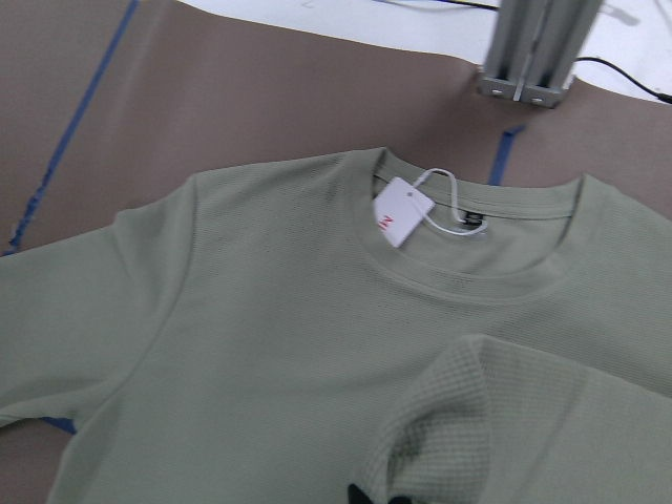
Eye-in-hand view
The real-world distance between the spot at (x=120, y=125) and the spot at (x=34, y=410) is approximately twenty-six centimetres.
The real-world distance between the spot at (x=168, y=126) and the spot at (x=87, y=62) is approximately thirteen centimetres.
The real-world distance between the spot at (x=308, y=182) and the spot at (x=476, y=333) is approximately nineteen centimetres.
Of the spot at (x=34, y=410) and the spot at (x=120, y=125), the one in front from the camera's view is the spot at (x=34, y=410).
